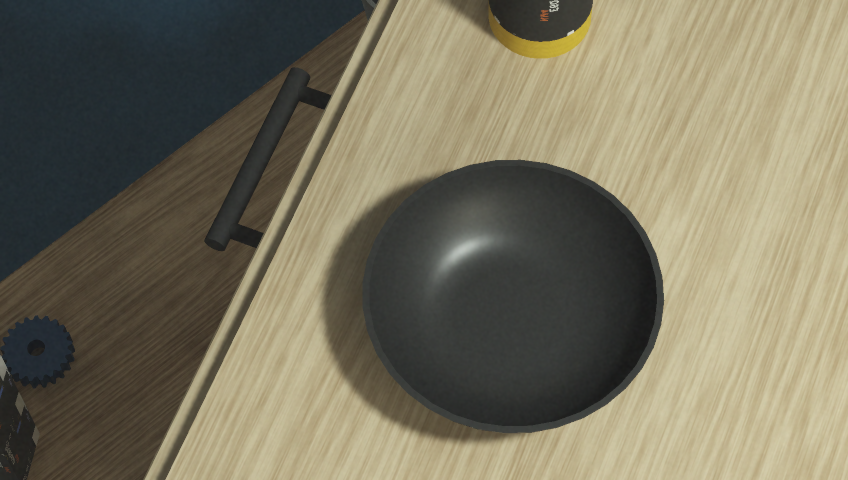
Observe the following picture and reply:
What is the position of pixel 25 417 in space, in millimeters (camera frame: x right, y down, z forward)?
(-238, 106, 1258)

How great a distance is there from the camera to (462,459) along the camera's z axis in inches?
35.31

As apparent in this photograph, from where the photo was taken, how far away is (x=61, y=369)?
130.3 centimetres

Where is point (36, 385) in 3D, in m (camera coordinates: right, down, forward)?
(-0.241, 0.090, 1.310)

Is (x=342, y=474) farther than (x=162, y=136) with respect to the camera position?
No

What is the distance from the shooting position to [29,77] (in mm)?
2210

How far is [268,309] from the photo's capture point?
0.93 metres

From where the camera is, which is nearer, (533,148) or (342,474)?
(342,474)

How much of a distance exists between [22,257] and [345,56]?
2.614 feet

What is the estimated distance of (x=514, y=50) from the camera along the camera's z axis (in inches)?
38.77

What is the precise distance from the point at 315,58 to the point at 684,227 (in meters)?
0.52

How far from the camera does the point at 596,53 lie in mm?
986

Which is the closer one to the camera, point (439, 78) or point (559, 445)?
point (559, 445)

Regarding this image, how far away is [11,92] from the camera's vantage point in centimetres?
220.2

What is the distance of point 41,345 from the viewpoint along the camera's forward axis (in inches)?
51.95

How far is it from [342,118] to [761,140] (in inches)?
7.57

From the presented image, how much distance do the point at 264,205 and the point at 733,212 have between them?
48.3 cm
